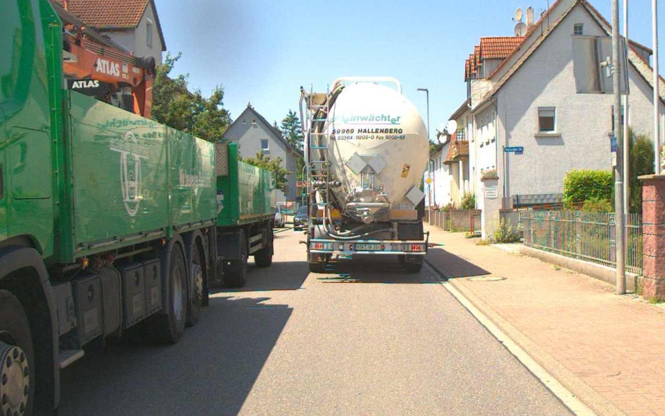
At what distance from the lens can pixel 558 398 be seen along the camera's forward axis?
21.7 feet

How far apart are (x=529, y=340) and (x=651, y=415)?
3285 millimetres

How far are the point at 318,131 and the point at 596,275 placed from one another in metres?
5.80

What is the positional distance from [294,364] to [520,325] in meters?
3.38

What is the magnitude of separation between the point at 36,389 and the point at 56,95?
1804 mm

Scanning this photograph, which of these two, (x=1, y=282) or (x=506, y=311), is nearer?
(x=1, y=282)

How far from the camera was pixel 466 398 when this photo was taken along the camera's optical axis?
21.7 ft

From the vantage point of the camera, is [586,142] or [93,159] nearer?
[93,159]

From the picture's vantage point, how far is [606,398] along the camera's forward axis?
6520mm

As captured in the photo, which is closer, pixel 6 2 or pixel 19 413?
pixel 6 2

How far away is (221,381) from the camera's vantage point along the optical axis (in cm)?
733

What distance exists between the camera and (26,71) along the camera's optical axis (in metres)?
4.54

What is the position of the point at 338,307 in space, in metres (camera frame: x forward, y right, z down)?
(12.47, 0.09, 1.38)

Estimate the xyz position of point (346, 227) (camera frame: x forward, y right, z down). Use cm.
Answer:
(1692, 27, 37)

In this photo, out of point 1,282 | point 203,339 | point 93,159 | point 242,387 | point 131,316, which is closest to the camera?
point 1,282

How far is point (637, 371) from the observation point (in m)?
7.37

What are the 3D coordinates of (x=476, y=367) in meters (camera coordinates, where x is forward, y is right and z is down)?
(7.96, 1.35, 1.42)

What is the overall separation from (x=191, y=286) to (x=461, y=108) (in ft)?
160

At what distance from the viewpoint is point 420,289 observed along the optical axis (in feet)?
49.5

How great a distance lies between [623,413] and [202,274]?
21.3 feet

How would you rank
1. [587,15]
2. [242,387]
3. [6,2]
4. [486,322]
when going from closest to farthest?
1. [6,2]
2. [242,387]
3. [486,322]
4. [587,15]

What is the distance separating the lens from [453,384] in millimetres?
7229

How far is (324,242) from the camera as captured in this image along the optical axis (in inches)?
635
